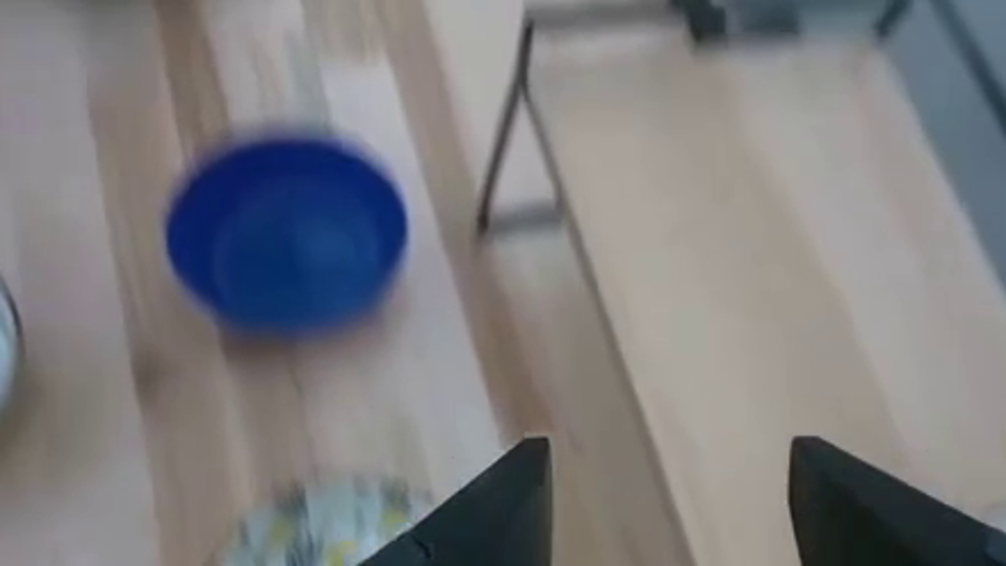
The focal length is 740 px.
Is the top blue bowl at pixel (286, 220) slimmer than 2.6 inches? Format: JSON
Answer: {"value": false}
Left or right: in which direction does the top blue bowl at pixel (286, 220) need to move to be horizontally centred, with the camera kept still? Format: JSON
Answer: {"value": "right"}
